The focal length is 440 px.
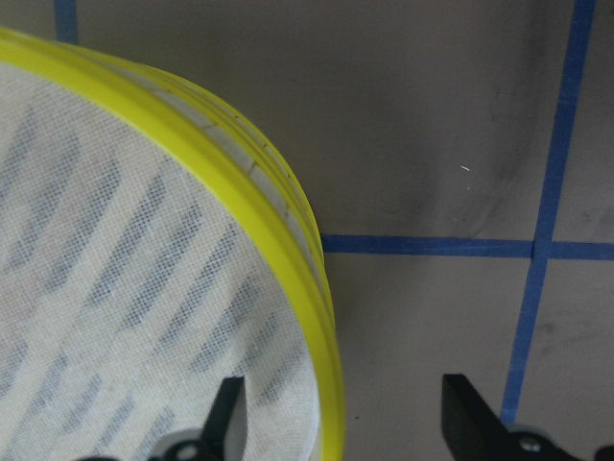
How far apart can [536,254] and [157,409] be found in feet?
0.655

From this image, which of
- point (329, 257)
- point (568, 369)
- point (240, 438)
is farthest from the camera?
point (568, 369)

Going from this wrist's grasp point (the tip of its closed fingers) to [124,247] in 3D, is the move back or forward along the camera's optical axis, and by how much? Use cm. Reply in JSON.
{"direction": "back", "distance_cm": 1.9}

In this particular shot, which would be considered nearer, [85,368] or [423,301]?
[85,368]

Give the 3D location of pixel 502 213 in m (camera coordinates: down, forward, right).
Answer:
(-0.007, 0.231, 0.099)

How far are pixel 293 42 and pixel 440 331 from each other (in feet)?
0.563

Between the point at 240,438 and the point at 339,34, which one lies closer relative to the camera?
the point at 240,438

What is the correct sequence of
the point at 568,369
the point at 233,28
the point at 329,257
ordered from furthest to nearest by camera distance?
the point at 568,369, the point at 329,257, the point at 233,28

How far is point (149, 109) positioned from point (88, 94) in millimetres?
12

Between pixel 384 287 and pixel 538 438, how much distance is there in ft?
0.448

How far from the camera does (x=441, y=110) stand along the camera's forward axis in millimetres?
216

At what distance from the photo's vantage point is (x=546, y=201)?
9.06 inches

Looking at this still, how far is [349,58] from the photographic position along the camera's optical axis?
0.685ft

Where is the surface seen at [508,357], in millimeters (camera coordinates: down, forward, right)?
(75, 255, 113)

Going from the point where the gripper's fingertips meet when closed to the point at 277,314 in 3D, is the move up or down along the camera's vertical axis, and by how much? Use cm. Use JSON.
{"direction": "up", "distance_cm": 3.1}

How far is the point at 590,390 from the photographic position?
26.3 cm

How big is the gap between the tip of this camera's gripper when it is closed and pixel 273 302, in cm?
4.5

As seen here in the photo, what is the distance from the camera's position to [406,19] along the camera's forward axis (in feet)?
0.672

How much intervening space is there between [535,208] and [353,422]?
16.0 centimetres

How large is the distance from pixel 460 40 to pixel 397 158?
0.201 feet

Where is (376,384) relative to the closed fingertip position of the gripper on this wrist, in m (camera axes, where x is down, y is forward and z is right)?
(0.031, 0.099, 0.026)

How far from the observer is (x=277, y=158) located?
0.208 m

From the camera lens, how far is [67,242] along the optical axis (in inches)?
5.43

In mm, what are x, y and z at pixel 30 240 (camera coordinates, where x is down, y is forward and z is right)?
(4, 137, -88)

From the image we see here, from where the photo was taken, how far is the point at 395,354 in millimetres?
253

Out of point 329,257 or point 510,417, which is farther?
point 510,417

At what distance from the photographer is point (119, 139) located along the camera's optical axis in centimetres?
12.6
